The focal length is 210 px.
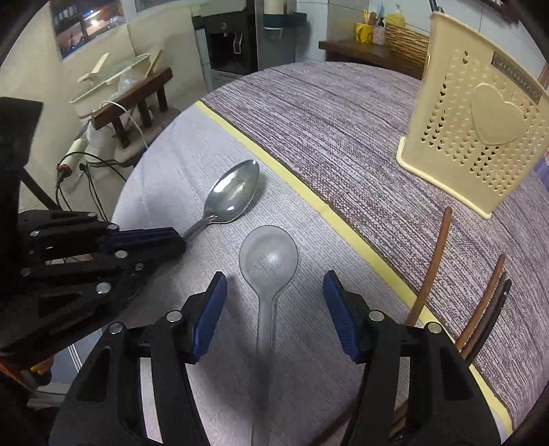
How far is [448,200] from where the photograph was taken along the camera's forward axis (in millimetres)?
153

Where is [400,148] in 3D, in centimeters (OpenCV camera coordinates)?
(13.3, -7.7, 18.5)

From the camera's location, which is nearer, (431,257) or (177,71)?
(431,257)

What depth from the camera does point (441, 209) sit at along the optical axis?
14.8 cm

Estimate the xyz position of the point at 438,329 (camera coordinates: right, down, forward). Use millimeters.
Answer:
(66, 43, 57)

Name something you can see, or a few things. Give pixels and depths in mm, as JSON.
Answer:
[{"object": "metal spoon", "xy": [232, 196], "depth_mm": 147}, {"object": "wooden stool", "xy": [136, 99], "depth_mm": 344}, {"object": "grey plastic spoon", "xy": [268, 260], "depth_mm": 128}]

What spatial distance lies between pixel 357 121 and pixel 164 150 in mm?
228

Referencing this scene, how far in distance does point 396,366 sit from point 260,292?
89mm

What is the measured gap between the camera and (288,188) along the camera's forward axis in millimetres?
166

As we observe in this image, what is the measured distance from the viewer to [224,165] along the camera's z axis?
18.5cm

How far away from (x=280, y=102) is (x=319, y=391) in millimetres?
301

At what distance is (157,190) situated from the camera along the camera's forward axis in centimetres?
17.5

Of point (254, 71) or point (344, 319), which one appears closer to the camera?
point (344, 319)

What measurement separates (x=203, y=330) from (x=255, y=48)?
0.902 m

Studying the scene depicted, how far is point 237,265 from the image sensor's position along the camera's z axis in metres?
0.134

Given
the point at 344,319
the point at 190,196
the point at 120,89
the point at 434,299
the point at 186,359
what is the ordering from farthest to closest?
the point at 120,89 → the point at 190,196 → the point at 434,299 → the point at 344,319 → the point at 186,359

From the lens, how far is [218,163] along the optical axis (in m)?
0.187

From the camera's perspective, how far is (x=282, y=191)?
0.165 metres
